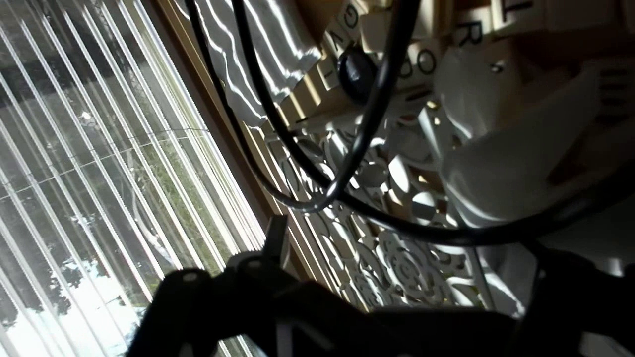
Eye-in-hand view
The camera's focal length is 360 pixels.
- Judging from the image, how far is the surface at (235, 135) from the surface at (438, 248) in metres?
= 0.326
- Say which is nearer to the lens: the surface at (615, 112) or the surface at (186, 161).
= surface at (615, 112)
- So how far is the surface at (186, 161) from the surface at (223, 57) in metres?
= 0.172
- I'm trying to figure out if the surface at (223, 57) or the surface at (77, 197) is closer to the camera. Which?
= surface at (223, 57)
